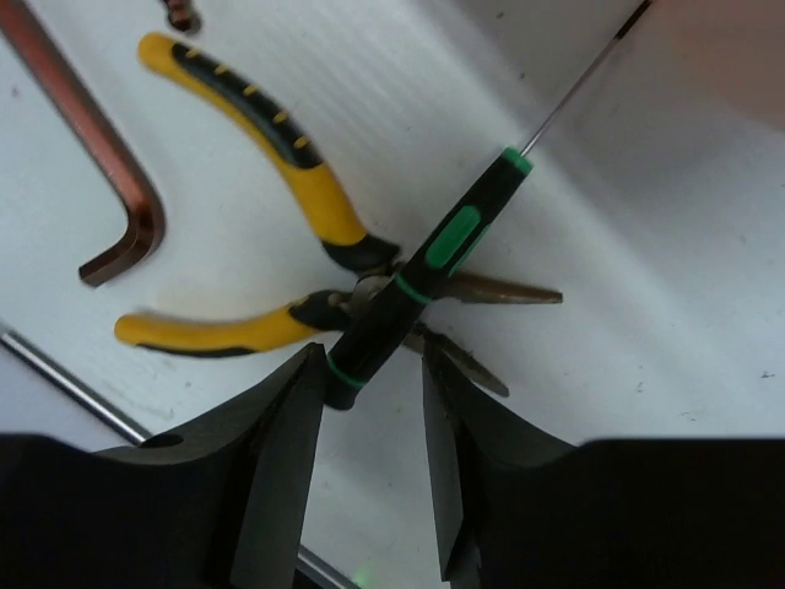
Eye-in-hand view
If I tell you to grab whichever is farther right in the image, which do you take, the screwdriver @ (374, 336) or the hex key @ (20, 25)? the screwdriver
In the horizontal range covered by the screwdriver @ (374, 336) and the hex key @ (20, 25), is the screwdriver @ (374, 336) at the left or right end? right
